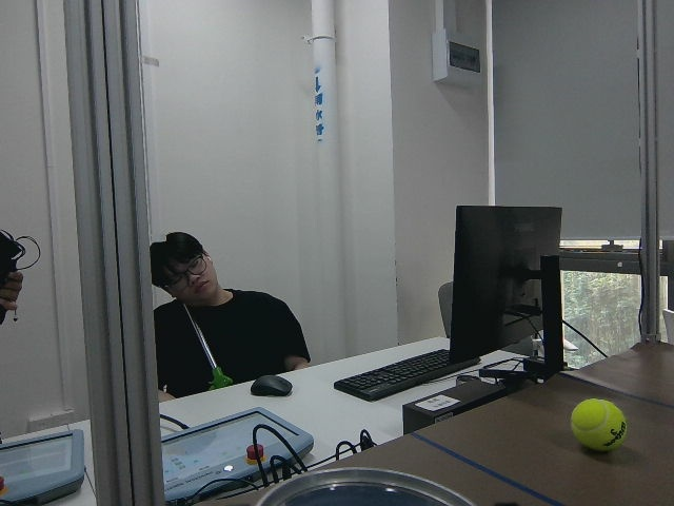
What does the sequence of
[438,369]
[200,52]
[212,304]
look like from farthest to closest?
[200,52], [212,304], [438,369]

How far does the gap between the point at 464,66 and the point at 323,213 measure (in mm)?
1088

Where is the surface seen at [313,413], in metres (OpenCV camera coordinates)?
(-0.053, 0.353, 1.087)

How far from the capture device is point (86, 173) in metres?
0.463

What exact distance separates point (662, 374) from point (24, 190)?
2.371m

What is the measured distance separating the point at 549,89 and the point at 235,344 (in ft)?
7.007

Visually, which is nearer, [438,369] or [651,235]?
[651,235]

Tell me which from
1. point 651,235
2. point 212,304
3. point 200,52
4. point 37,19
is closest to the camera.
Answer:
point 651,235

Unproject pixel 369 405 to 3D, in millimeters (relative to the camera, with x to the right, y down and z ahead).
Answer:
(74, 347, 1128)

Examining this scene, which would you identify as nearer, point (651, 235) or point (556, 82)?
point (651, 235)

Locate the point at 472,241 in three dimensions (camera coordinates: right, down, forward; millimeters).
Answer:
(271, -26, 982)

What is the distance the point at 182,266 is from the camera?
1460 millimetres

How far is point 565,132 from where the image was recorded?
254.7 centimetres

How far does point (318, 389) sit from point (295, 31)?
2281 mm

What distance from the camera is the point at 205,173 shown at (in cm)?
257.2

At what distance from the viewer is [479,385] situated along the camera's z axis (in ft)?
3.425

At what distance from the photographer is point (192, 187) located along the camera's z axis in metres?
2.533

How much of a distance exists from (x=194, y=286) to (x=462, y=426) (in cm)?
99.1

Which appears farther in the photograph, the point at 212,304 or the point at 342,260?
the point at 342,260

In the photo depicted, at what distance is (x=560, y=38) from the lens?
2538 millimetres

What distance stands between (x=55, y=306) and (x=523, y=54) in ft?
8.827

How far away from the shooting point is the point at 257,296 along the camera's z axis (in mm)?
1666

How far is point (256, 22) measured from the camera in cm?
269.7
